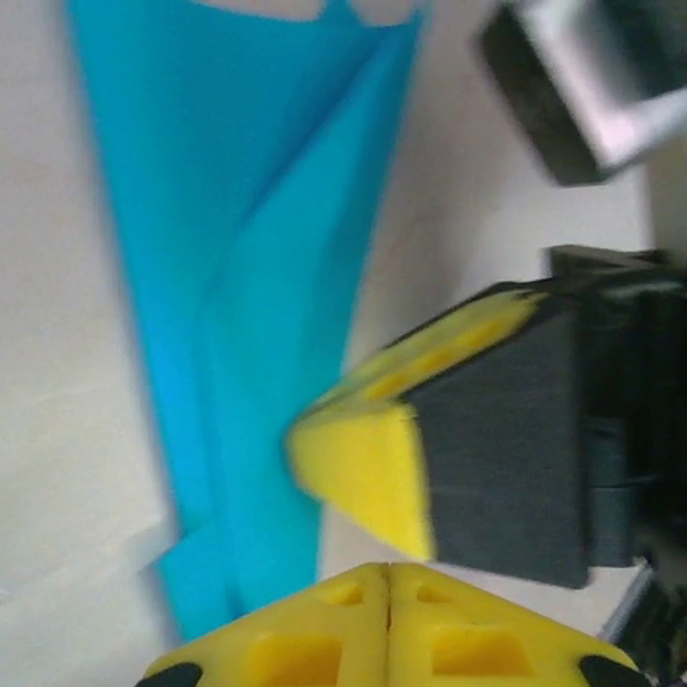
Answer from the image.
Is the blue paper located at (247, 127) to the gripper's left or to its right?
Left
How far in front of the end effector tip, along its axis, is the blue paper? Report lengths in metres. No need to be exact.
0.07 m
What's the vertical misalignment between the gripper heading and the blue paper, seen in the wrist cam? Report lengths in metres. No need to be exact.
Up: 0.06 m
